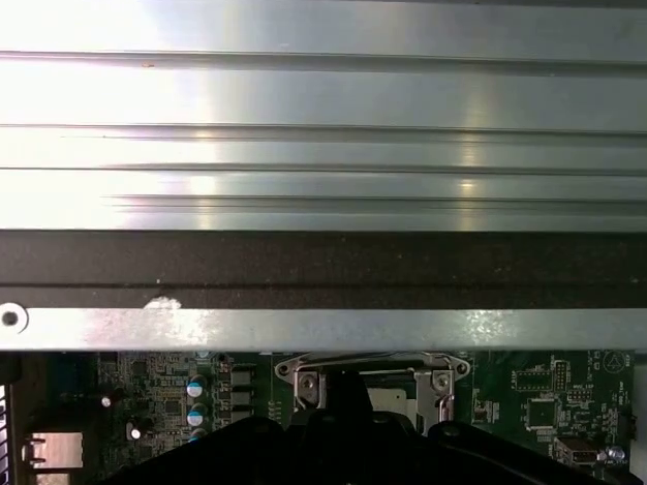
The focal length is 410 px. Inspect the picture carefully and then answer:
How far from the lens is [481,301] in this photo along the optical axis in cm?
6.3

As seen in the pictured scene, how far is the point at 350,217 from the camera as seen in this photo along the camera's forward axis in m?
0.229

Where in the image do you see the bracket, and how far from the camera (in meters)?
[370, 370], 0.214 meters

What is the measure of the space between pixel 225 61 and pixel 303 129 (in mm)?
55

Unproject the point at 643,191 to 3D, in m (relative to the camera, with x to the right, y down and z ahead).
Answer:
(0.184, -0.029, 0.234)

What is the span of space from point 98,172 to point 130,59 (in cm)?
6.3

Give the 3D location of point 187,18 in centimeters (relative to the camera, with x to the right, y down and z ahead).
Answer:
(-7.3, -12.0, 21.9)

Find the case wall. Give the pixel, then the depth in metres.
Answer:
[322, 268], 0.062 metres

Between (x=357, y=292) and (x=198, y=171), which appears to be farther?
(x=198, y=171)

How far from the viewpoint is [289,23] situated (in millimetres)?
220

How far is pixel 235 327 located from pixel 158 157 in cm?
18.9

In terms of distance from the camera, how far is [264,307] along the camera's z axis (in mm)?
62

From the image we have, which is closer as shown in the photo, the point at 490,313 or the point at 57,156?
the point at 490,313

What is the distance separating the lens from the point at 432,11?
22.9 centimetres

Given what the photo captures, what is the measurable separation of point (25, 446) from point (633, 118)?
355 millimetres

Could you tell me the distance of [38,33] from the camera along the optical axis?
8.50 inches

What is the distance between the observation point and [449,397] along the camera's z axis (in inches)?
8.39

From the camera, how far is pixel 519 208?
23.1 cm

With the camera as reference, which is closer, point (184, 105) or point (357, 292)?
point (357, 292)
